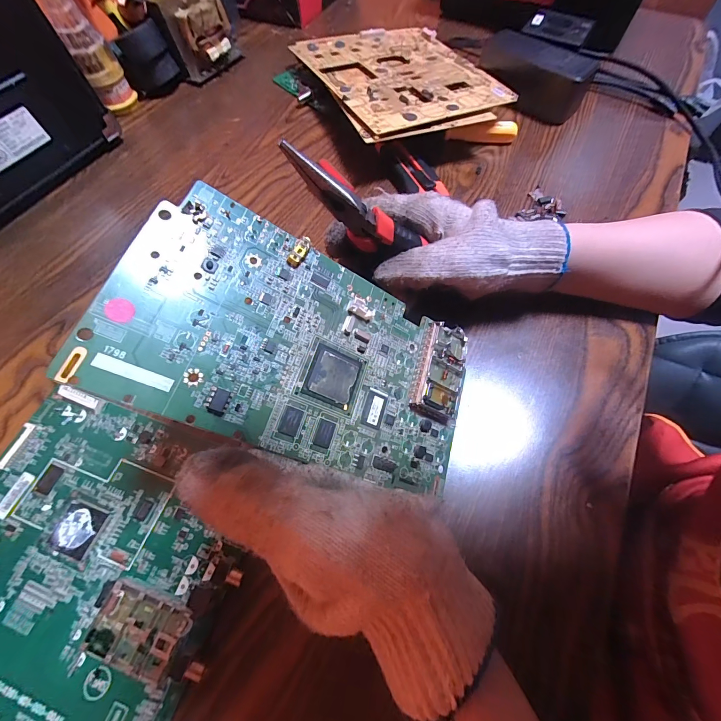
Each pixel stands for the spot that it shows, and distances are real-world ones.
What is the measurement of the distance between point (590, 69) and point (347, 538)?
1.722ft

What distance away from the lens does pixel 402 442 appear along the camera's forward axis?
0.618 feet

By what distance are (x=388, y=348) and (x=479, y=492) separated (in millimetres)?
124

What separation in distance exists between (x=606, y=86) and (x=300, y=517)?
0.564 metres

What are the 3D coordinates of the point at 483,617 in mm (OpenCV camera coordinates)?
(53, 110, 146)

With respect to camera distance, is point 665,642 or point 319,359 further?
point 665,642

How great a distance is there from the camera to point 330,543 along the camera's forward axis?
12.4 cm

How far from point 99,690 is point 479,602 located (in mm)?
210

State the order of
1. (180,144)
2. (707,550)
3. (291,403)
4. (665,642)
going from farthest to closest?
(180,144) > (665,642) > (707,550) > (291,403)

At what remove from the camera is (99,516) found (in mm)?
228

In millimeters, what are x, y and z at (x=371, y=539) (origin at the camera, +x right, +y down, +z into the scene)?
(4, 67, 129)

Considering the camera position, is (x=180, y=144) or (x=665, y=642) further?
(x=180, y=144)

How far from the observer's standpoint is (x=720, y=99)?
0.945 meters

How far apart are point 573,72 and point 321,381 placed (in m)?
0.445

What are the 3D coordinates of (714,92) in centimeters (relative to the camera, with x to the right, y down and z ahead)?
(106.7, -80.6, 95.4)

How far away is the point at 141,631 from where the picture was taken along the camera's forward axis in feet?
0.651

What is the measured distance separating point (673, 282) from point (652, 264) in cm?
2.3

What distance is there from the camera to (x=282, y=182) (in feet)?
1.201

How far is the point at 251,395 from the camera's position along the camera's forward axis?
0.507 feet

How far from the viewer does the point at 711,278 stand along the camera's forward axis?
24.0cm

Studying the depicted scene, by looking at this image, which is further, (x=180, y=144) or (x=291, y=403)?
(x=180, y=144)

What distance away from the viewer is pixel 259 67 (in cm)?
46.9

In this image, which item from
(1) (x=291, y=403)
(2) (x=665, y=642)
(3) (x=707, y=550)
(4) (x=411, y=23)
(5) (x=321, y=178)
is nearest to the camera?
(1) (x=291, y=403)
